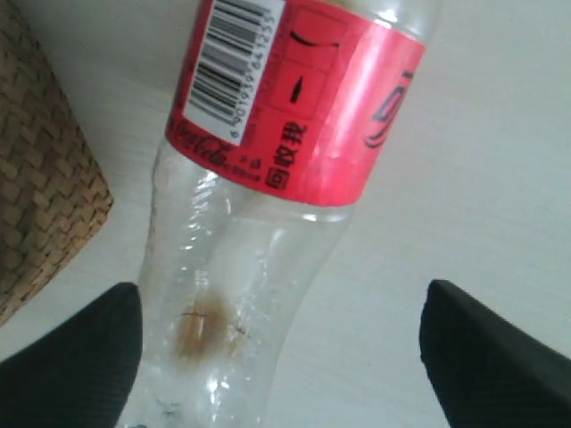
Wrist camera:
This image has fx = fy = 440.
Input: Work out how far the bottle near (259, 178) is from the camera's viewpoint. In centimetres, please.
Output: The depth is 11 cm.
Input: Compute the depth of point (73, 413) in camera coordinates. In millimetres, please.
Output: I'd say 96 mm.
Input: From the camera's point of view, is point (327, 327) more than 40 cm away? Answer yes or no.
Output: no
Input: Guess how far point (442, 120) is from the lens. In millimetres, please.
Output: 153 mm or so.
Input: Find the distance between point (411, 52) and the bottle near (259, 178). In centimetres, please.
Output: roughly 5 cm
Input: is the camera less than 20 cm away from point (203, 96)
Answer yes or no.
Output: yes
